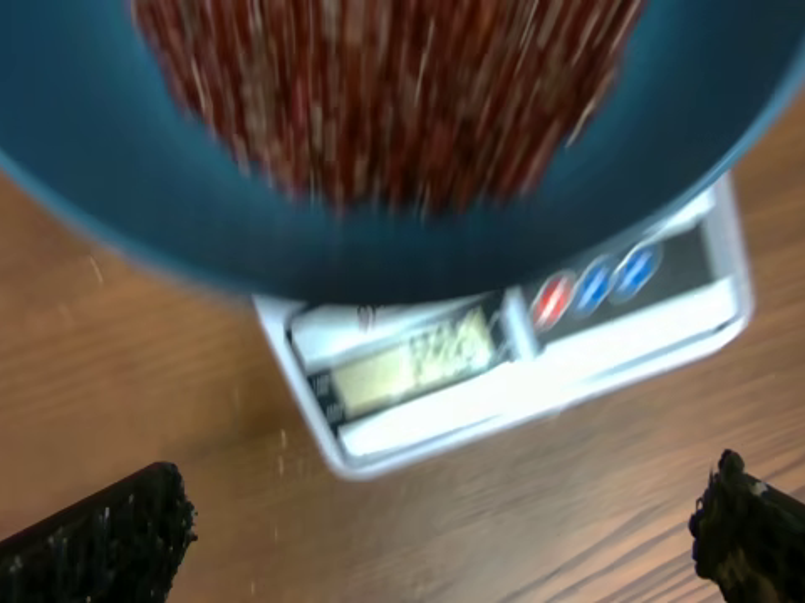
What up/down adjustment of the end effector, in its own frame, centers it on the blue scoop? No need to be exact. 3 in up relative to the gripper axis.
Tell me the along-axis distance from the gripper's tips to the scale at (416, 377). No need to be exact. It's 3 in.
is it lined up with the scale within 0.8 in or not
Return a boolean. False
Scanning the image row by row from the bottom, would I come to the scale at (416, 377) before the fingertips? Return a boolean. False.
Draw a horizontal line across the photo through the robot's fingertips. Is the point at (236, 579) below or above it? In the photo, the point at (236, 579) is below the robot's fingertips.
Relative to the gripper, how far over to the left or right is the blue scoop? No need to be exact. Estimate: 3 in to the left.
